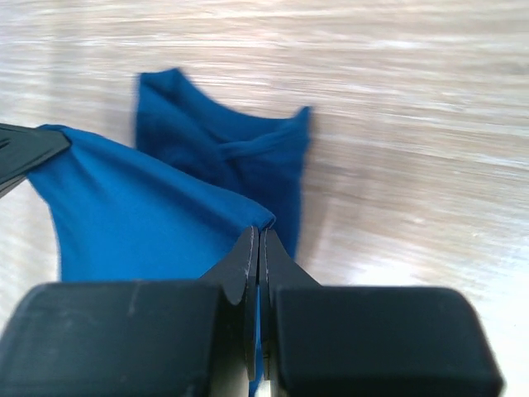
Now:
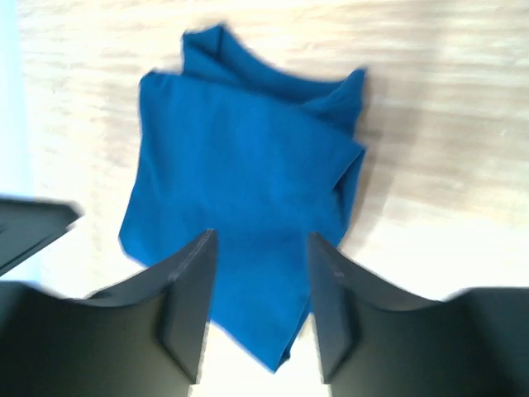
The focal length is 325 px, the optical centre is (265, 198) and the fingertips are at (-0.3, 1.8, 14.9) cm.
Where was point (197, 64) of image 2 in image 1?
[151, 103]
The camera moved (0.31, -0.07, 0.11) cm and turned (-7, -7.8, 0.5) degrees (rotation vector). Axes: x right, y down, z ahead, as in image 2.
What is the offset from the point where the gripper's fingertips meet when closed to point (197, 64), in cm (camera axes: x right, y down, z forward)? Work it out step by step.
Match in image 1: (151, 103)
Lens distortion: small
With the camera's turn undone = (151, 103) rotated by (7, 7.8, -0.5) degrees = (194, 63)
Parallax in x = 194 − 197 = -3 px, too small to triangulate
Depth by eye ≈ 27.1 cm
Right of the camera = (x − centre x) × depth ÷ focal length = (197 − 265) × 27.1 ÷ 325 = -5.7 cm
Down from the camera = (y − centre y) × depth ÷ focal length = (64 − 198) × 27.1 ÷ 325 = -11.2 cm
From the fingertips = (right, down, depth) − fingertips = (-5.7, -11.2, 27.1) − (-0.3, 1.8, 14.9) = (-5.4, -13.0, 12.2) cm
Between the fingers? no
